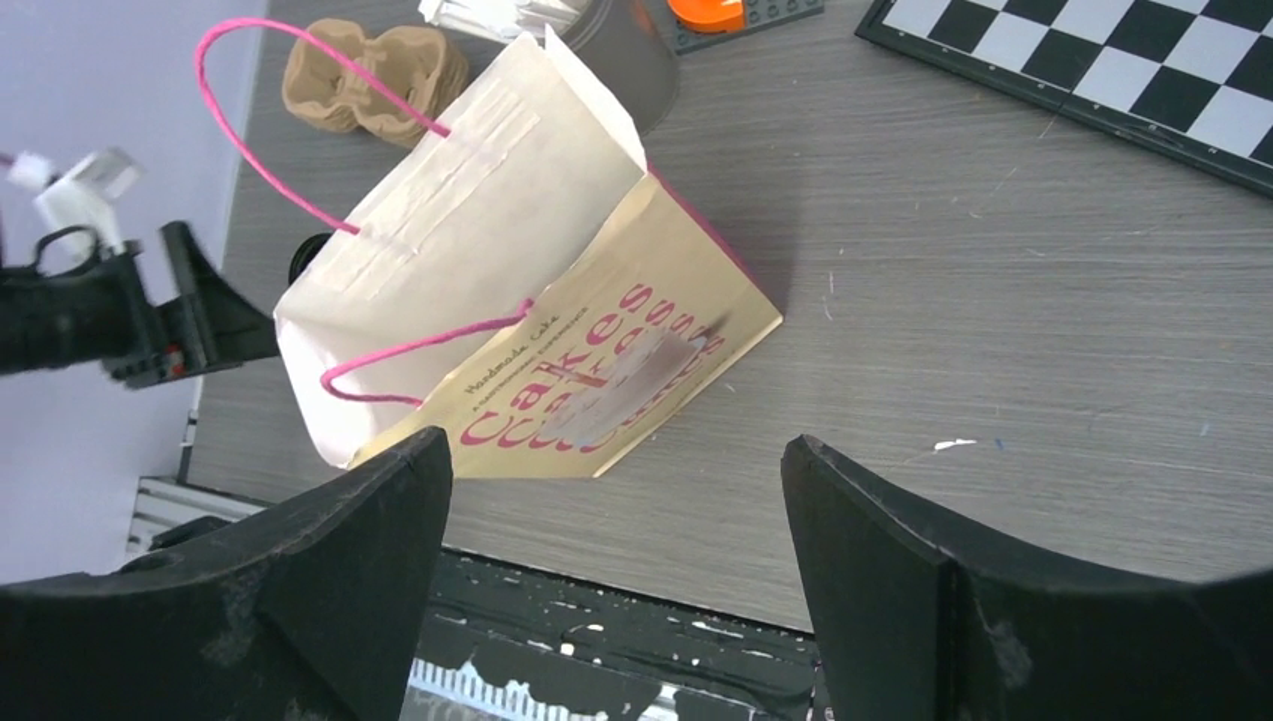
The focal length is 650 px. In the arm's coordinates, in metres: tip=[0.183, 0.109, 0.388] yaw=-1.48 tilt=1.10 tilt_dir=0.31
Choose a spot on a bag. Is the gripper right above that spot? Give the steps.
Bag: pixel (523, 229)
Where the gripper would land: (825, 473)
Error right in the picture ≈ -0.161 m
Error up in the picture ≈ 0.158 m
Picture right, in the arm's axes = (cos(yaw), sin(yaw)) = (cos(-1.48), sin(-1.48)) = (0.091, -0.996)
Picture up, in the arm's axes = (-sin(yaw), cos(yaw)) = (0.996, 0.091)
Move = error right · picture right + error up · picture up = -0.161 · (0.091, -0.996) + 0.158 · (0.996, 0.091) = (0.143, 0.175) m
Target = tip + move = (0.183, 0.109) + (0.143, 0.175) = (0.326, 0.284) m
Length of the move = √(0.143² + 0.175²) = 0.226 m
Lined up (within 0.02 m)? 0.226 ≥ 0.02, so no
